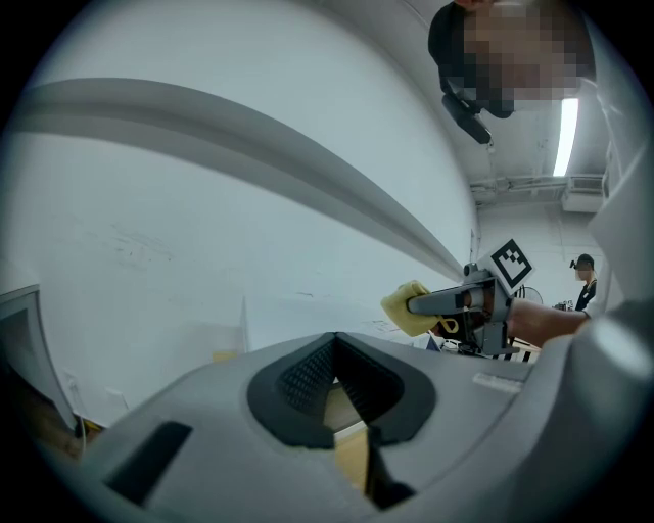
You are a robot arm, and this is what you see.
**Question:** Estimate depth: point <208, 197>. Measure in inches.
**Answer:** It's about 16.1 in away.

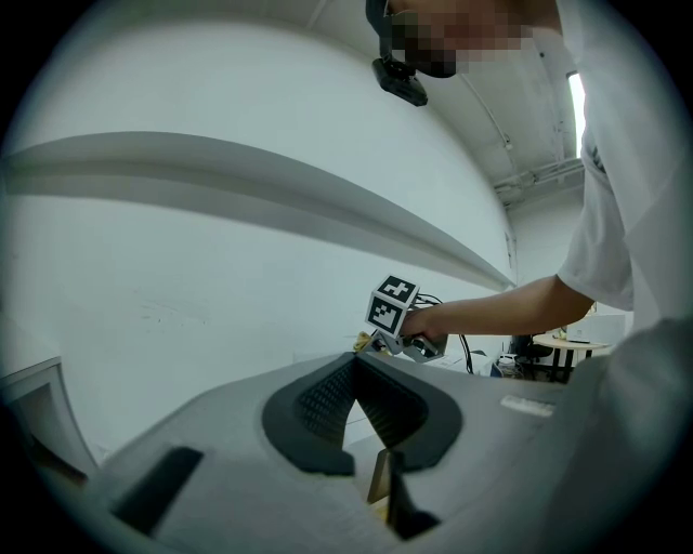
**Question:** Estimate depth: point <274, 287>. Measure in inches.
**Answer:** It's about 19.2 in away.

